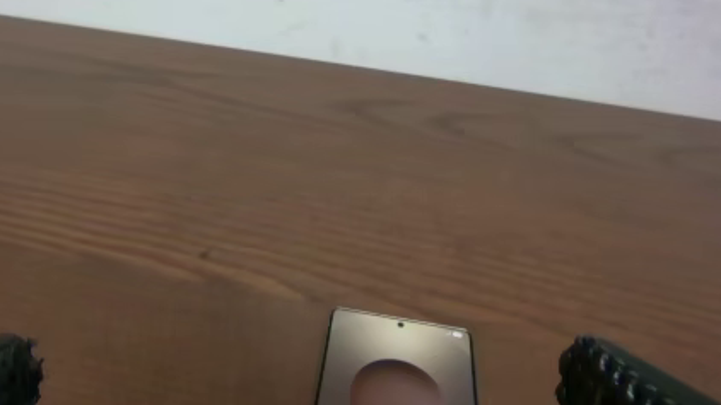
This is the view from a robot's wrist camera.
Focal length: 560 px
Between point column 161, row 388 and point column 545, row 293, the one that lies farther from the camera is point column 545, row 293.
The distance separating point column 16, row 322 and point column 364, row 137 is roughly 30.0 cm.
Of point column 117, row 127 and point column 16, row 322, the one farther from the camera is point column 117, row 127.
distance from point column 135, row 351 to point column 545, row 293 is roughly 24.3 cm
Going straight from point column 161, row 388 to point column 16, row 325 covers 8.7 cm.
Looking through the camera, point column 16, row 325 is about 27.3 cm away.
